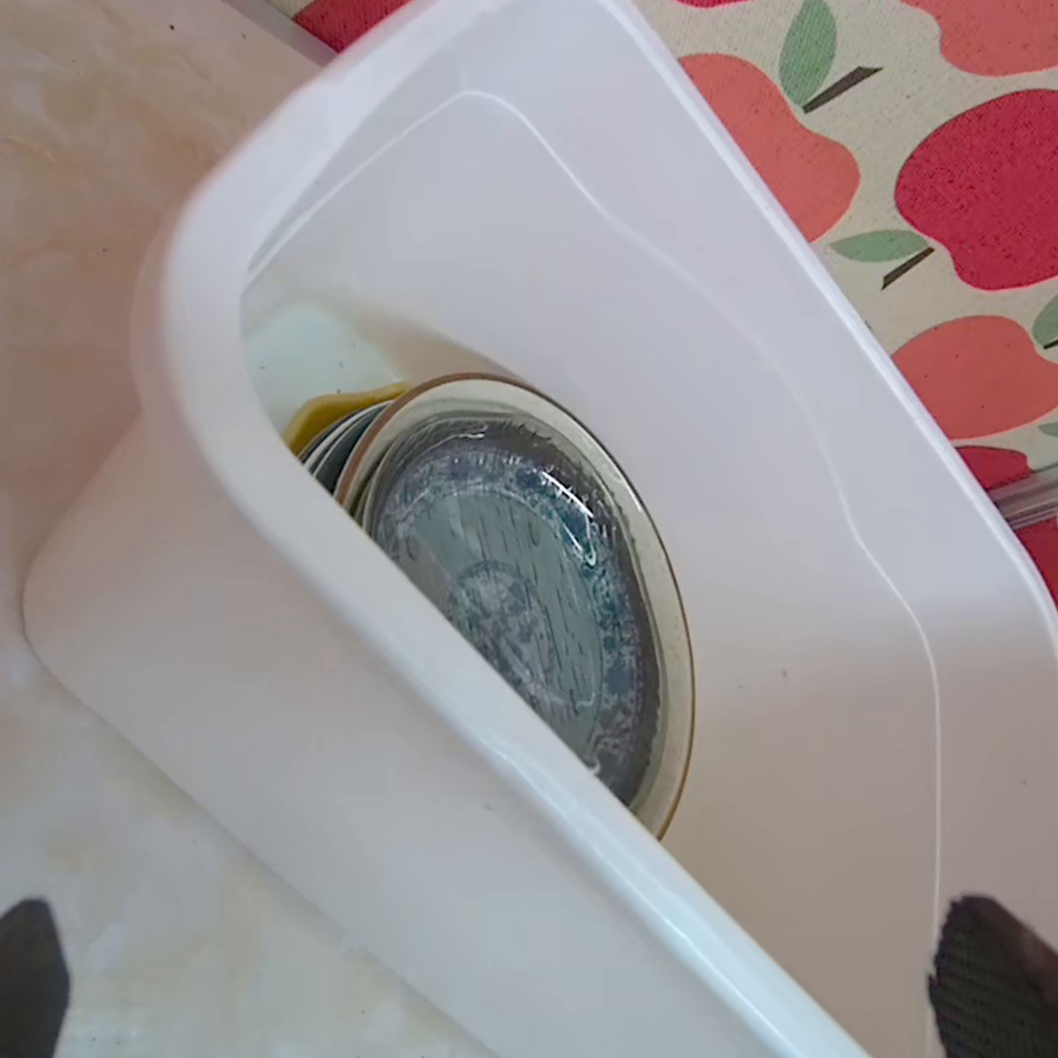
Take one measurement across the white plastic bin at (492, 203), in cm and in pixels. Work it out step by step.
Actual size: about 25.8 cm
Opposite edges: (378, 954), (896, 372)
Size in pixels = sqrt((896 - 378)^2 + (954 - 372)^2) = 779 px
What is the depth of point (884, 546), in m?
0.37
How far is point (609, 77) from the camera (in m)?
0.30
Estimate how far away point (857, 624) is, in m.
0.39
